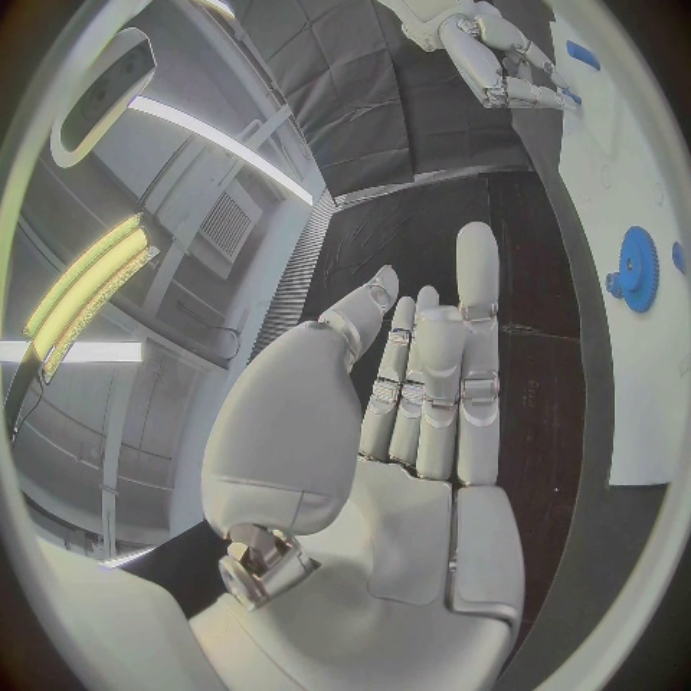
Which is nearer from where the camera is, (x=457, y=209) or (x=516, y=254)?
(x=516, y=254)

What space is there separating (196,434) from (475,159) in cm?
253.3

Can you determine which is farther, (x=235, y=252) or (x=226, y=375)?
(x=235, y=252)

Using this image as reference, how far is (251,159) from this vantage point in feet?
3.625

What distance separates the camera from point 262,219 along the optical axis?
187.9 cm

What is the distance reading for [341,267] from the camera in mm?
1092

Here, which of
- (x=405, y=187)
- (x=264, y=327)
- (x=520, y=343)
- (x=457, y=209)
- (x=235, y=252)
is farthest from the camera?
(x=235, y=252)

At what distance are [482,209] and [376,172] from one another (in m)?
0.683

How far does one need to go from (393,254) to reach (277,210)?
176.9 cm

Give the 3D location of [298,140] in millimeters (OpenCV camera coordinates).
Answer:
(-660, -2192, 1989)

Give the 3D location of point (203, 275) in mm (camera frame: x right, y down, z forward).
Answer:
(-1358, -532, 1485)

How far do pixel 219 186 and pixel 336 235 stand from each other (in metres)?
1.201

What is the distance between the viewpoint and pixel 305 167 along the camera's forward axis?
6.937 ft

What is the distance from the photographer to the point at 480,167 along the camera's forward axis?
0.793 meters

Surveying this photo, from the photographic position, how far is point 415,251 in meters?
0.862

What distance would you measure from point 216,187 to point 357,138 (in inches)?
50.86

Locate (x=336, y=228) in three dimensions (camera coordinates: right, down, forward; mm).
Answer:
(-88, -673, 1284)

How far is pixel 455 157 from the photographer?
819mm

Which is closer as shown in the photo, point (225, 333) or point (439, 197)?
point (439, 197)

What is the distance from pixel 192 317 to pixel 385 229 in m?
1.750

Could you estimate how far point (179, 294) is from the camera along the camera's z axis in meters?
1.336

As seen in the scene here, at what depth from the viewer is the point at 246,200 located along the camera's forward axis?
166.4 cm

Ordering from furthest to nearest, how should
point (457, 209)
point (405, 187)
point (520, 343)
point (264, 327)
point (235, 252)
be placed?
point (235, 252), point (264, 327), point (405, 187), point (457, 209), point (520, 343)
